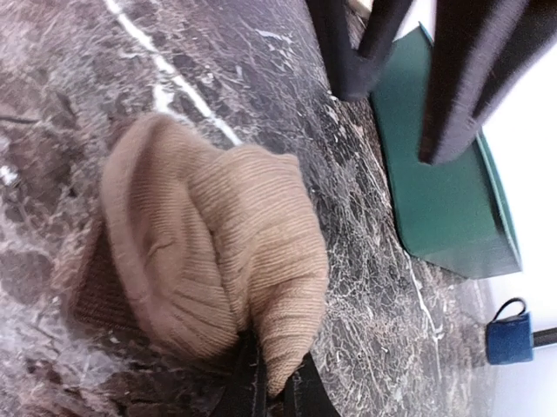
How far away does the tan sock located at 209,252 sit from the point where this was shot? Reply in plain English. If something is missing from the image, reply "None".
Seen from the camera, the tan sock located at 209,252 lies at a depth of 8.5 centimeters.
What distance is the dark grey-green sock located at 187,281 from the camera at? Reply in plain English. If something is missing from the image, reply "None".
None
